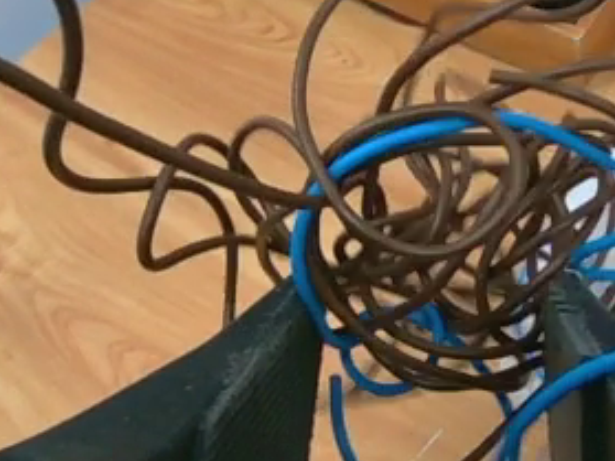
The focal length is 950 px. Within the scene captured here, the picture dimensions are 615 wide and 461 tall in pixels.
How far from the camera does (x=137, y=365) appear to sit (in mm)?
482

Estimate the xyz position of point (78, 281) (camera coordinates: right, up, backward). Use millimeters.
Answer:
(-116, -26, -525)

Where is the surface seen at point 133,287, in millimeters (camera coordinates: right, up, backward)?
(-86, -29, -511)

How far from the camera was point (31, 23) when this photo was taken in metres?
0.68

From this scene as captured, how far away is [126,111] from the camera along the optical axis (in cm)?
58.6

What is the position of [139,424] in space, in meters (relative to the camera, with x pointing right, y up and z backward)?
(-0.014, -0.017, -0.090)

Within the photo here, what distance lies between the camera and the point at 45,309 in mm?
521

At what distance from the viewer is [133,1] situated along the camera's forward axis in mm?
648

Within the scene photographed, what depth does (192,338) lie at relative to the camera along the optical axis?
0.48m

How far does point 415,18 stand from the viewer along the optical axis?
54.1 cm

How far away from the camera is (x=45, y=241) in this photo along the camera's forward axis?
548 millimetres

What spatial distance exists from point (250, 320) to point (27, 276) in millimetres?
437

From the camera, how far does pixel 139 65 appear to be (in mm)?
609
